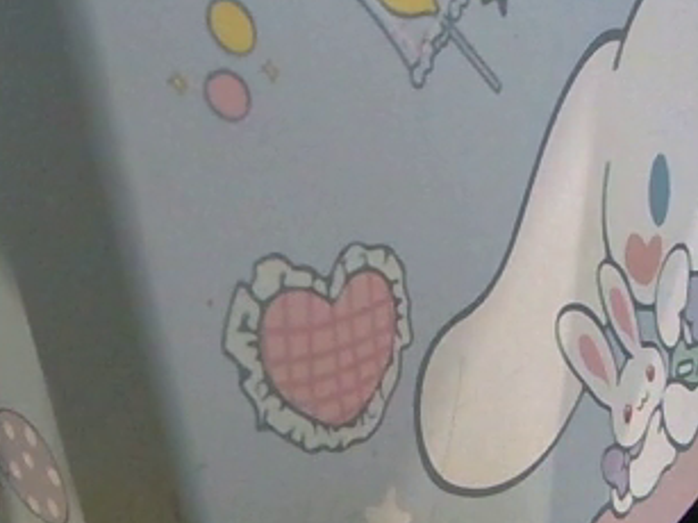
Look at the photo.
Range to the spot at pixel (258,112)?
6.5 cm

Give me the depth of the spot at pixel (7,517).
8.7 cm

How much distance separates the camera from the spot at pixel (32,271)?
6.8 cm

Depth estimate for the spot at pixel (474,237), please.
8.2 cm

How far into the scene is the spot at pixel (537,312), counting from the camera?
9.1 cm

